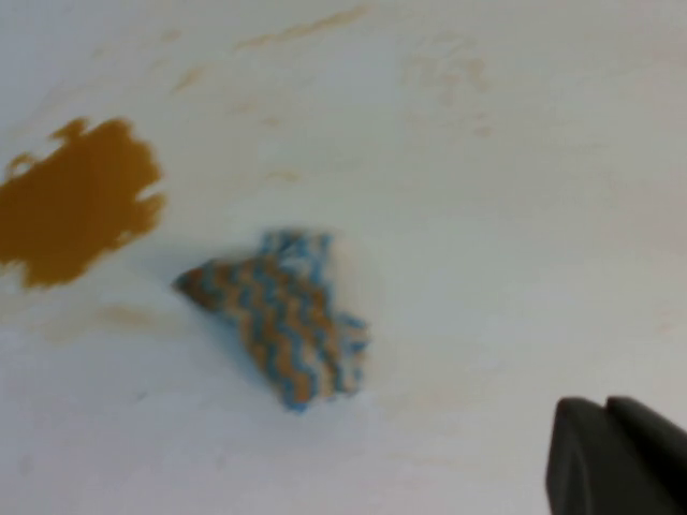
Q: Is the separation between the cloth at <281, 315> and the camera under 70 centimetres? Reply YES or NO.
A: YES
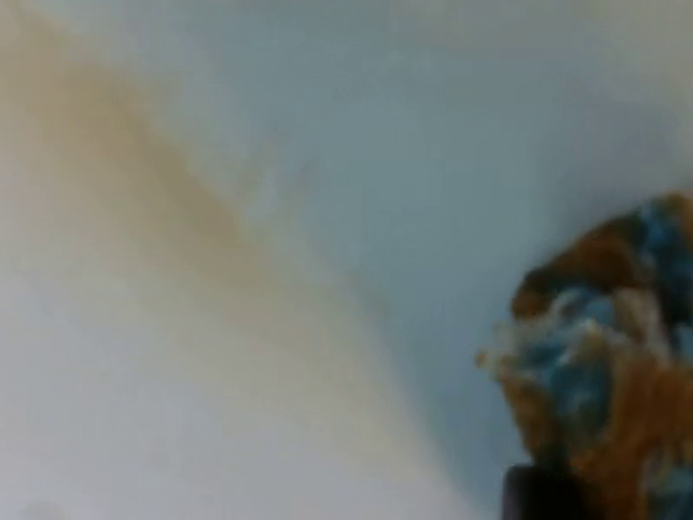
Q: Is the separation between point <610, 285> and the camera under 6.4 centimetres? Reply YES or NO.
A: NO
